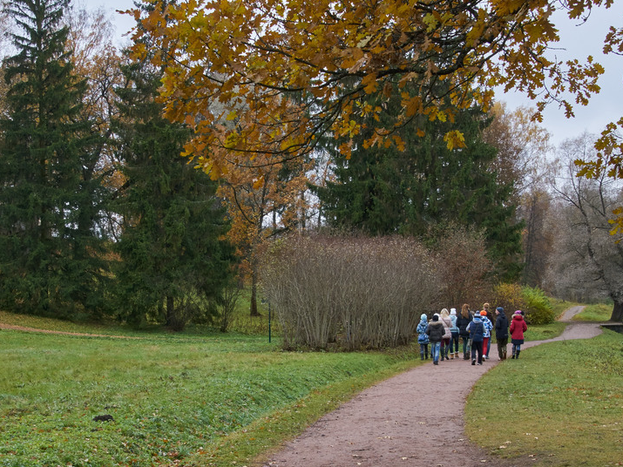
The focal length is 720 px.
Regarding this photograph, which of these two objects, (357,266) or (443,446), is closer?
(443,446)

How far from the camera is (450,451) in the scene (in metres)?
8.61

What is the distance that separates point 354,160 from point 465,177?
6.15m

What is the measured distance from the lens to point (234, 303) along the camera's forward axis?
39.6 m

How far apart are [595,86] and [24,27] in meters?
36.9

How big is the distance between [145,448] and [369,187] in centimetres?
3197

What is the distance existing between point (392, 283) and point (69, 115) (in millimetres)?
22384

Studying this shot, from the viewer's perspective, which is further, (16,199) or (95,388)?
(16,199)

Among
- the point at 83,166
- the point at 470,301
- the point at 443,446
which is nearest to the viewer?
the point at 443,446

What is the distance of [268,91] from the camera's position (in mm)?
6903

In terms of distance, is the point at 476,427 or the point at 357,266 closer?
the point at 476,427

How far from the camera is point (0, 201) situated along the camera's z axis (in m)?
37.6

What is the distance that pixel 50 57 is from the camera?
1509 inches

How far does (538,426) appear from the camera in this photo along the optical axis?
992 cm

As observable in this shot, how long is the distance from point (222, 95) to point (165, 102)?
617 mm

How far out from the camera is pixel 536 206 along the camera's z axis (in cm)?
7287

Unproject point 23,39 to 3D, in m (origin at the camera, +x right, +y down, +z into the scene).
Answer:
(-15.19, -10.18, 38.70)

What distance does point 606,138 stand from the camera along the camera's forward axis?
26.2ft

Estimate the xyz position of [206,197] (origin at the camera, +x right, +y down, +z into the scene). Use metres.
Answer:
(-5.56, -1.91, 38.58)

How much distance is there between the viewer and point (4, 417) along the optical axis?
9.79m

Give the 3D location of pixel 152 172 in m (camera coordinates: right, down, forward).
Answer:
(-8.13, -3.09, 37.26)

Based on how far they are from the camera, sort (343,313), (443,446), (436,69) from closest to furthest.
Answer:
(436,69) → (443,446) → (343,313)

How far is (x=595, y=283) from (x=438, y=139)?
19944 mm
